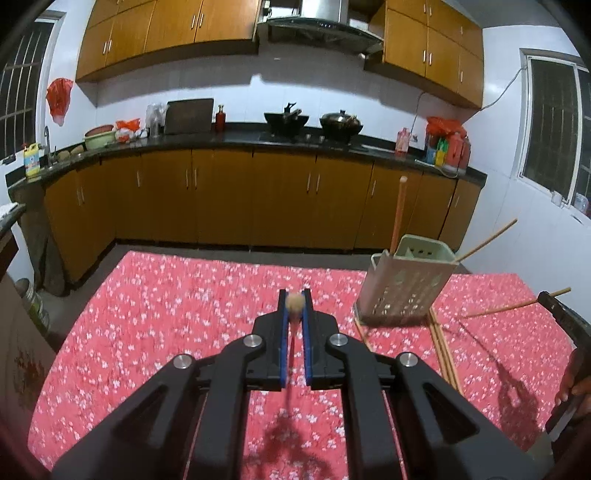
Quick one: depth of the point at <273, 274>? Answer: 0.423 meters or so.
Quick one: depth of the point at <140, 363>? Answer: 0.217 meters or so.
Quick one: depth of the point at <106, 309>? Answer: 0.271 meters or so.
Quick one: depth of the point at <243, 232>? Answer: 1.469 meters or so.
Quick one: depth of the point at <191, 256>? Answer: 1.419 meters or so.
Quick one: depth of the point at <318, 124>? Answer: 1.647 meters or so.
